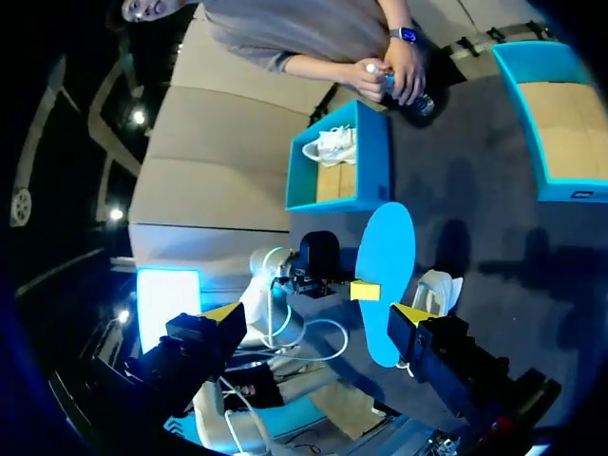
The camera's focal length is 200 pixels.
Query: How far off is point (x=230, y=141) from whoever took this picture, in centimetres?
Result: The depth is 174.3 centimetres.
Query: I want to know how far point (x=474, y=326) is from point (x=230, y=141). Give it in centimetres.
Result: Close to 221.9 centimetres.
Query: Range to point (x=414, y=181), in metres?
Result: 0.474 metres or so.
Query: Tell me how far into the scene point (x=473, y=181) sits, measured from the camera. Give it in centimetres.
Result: The camera is 33.9 centimetres from point (x=473, y=181).
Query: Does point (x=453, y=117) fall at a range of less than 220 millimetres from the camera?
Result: No.
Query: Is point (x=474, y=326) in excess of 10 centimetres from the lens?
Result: Yes.
